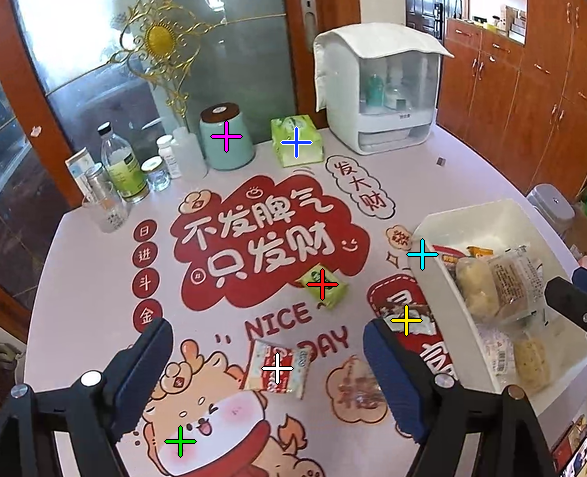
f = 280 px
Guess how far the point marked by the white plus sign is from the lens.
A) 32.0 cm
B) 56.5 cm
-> A
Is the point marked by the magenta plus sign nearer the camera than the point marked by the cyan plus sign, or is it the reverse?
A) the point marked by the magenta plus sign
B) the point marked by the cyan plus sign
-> B
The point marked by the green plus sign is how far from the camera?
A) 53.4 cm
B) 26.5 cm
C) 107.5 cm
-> B
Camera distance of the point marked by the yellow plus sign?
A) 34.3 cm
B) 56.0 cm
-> A
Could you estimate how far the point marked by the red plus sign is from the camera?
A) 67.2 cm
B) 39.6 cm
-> B
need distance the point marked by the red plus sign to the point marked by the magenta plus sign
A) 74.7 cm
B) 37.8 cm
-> B
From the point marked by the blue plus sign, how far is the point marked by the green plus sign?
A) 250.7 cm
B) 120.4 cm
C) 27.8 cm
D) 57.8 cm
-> D
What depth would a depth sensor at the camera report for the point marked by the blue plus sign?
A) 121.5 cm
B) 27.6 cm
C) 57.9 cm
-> C
